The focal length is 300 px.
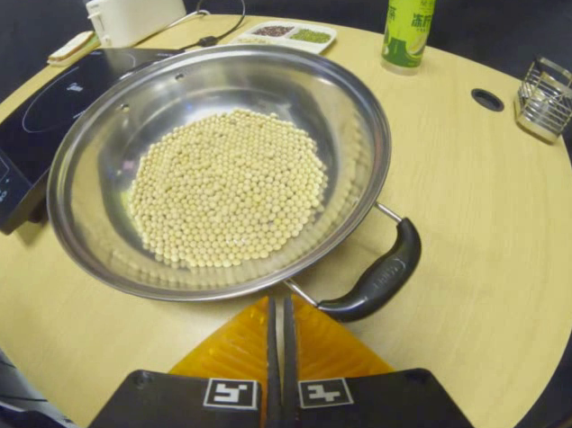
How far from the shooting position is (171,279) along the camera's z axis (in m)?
0.18

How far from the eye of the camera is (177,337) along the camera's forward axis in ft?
0.61

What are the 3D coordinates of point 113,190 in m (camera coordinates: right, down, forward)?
(-0.154, -0.021, 0.222)

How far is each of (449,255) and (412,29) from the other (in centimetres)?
32.1

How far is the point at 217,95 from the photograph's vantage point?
26.1cm

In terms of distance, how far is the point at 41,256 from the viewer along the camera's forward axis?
8.55 inches

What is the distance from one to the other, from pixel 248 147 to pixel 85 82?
29.3cm

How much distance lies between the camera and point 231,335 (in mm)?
110

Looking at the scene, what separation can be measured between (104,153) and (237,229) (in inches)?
5.99

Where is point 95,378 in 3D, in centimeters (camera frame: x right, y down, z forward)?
(-15.3, 16.2, 16.1)

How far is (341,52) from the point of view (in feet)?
1.29

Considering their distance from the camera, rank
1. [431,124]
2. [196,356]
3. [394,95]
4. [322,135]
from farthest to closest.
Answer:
1. [394,95]
2. [431,124]
3. [322,135]
4. [196,356]

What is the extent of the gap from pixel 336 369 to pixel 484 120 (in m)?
0.37

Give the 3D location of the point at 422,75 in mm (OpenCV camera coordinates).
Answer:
(210, -231, 352)

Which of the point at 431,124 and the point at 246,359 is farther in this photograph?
the point at 431,124

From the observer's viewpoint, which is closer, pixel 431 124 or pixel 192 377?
pixel 192 377

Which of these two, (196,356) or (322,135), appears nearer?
(196,356)

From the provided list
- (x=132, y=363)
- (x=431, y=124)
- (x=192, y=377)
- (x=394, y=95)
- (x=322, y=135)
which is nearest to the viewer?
(x=192, y=377)

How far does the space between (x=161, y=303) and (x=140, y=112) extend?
20.4 centimetres

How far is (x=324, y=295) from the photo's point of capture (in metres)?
0.20

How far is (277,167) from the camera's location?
0.24m

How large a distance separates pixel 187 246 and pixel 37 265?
18.6 centimetres

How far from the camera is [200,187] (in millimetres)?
236
